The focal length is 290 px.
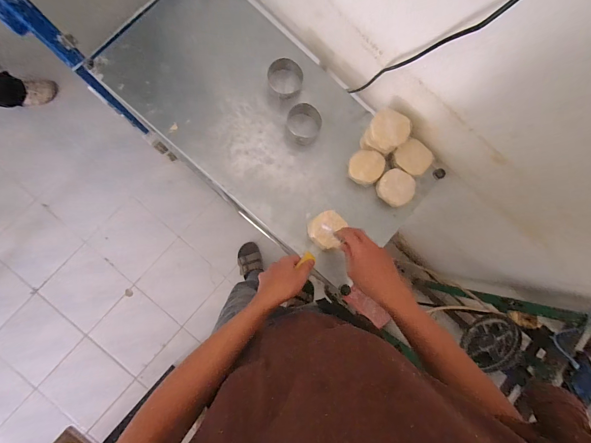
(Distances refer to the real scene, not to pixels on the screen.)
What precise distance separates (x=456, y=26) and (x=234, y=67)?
1.555 feet

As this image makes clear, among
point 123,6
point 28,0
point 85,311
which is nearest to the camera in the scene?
point 28,0

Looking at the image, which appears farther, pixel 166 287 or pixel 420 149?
pixel 166 287

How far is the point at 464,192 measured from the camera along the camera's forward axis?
726mm

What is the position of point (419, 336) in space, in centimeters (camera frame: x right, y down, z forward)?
(18.6, 17.2, 43.8)

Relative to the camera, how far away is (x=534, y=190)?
593mm

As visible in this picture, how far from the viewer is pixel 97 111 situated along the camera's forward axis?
1.427 m

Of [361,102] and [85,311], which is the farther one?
[85,311]

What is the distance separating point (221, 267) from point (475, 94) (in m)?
1.174

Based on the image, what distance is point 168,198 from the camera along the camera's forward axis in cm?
140.7

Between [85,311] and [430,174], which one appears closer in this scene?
[430,174]

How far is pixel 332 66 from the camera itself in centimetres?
71.1

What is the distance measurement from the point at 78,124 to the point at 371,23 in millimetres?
1500

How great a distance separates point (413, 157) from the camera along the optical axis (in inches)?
26.41

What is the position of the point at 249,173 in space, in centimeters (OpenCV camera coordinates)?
(-10.9, -11.3, 68.2)

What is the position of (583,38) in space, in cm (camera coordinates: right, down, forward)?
(34.7, -22.1, 35.1)

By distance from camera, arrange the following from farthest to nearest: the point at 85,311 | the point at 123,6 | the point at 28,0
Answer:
1. the point at 85,311
2. the point at 123,6
3. the point at 28,0

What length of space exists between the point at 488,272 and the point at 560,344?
344 mm

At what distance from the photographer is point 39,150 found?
1.416 m

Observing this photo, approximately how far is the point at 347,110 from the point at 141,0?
0.585 m

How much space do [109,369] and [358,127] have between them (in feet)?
4.807

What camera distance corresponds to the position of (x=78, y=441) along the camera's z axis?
2.119 feet

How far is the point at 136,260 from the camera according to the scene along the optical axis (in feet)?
4.477
